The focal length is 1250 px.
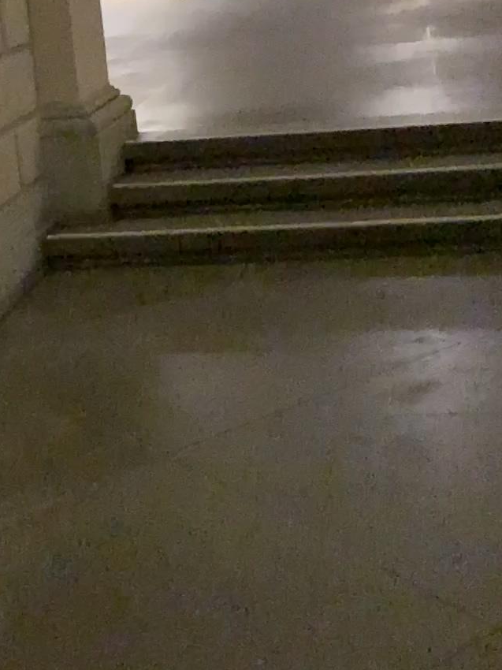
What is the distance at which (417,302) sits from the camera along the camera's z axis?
445 cm

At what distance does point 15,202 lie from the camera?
4.89 m

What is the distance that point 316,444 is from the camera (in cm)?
340

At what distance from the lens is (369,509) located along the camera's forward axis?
9.92ft

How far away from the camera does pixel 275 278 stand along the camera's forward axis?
482cm

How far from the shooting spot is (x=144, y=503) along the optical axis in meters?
3.13

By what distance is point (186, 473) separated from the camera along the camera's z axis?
328 cm

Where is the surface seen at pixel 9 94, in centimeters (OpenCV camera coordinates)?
(-96, -95, 487)

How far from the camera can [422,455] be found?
3.28 m

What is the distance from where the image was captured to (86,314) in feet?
15.0

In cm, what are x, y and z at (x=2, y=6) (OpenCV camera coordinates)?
(-98, -130, 483)
